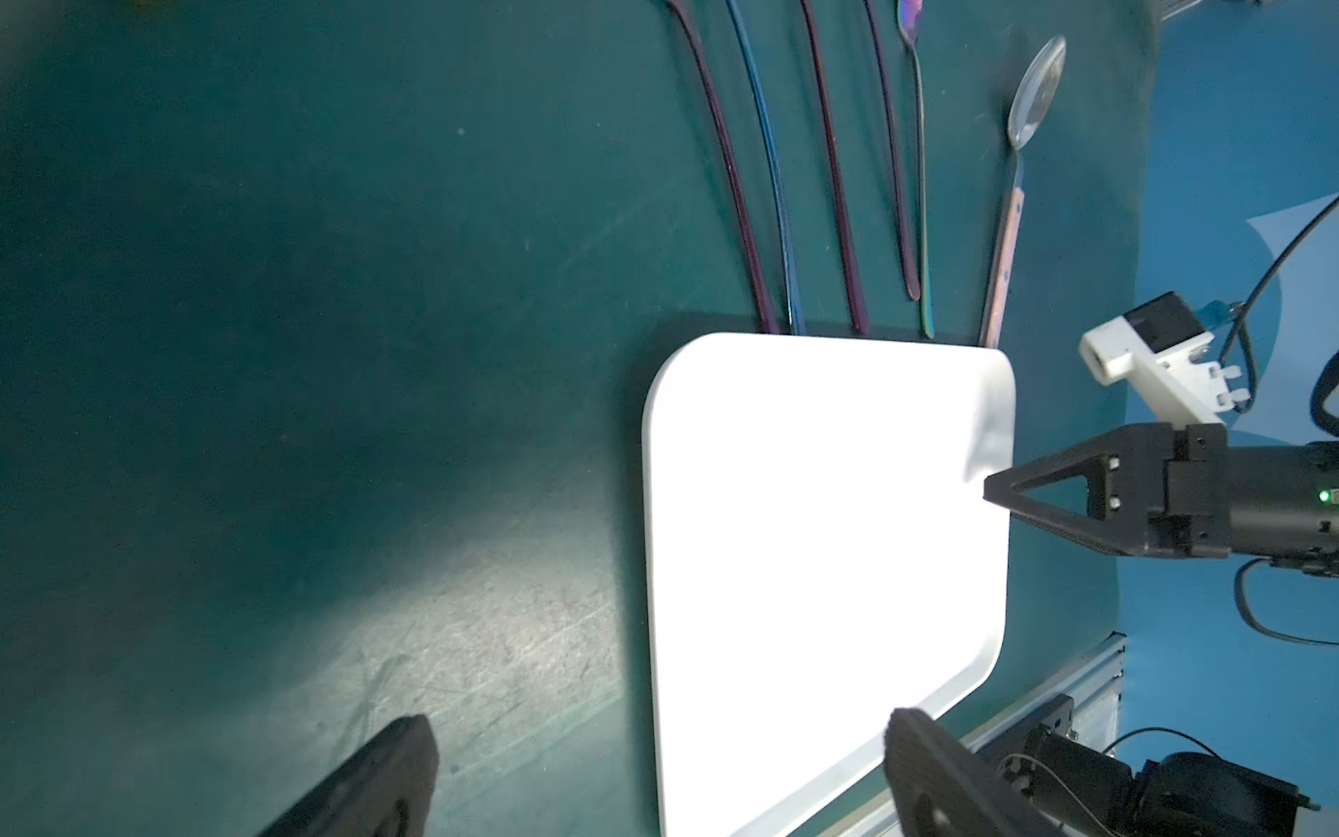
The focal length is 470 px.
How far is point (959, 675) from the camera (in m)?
0.330
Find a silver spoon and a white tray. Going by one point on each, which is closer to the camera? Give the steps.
Silver spoon: pixel (1039, 82), depth ≈ 31.8 cm
White tray: pixel (830, 538), depth ≈ 24.5 cm
Compare the depths: 24.5 < 31.8
Closer to the camera: white tray
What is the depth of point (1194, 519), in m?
0.240
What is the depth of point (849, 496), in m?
0.250
